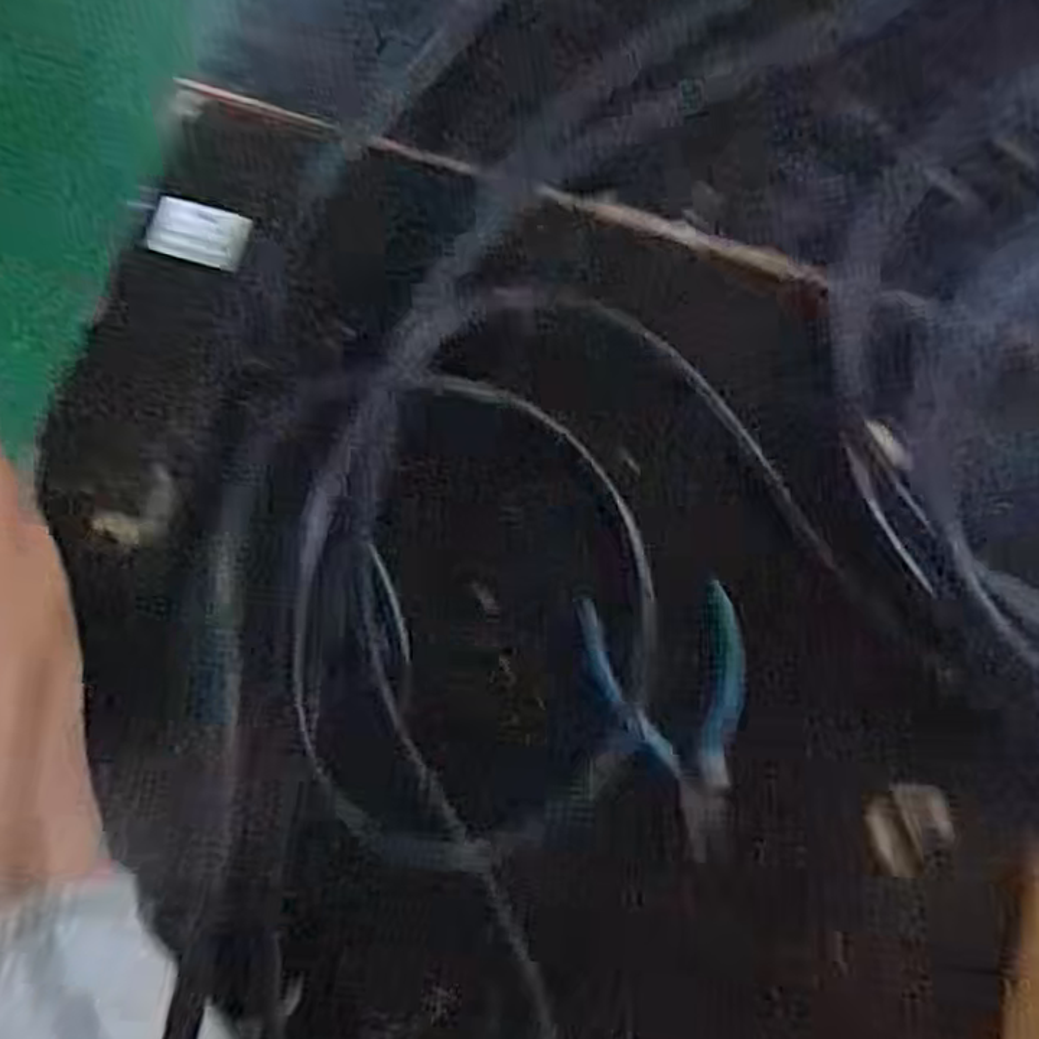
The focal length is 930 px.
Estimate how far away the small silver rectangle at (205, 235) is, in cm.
48.8
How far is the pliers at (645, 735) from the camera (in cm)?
43.2
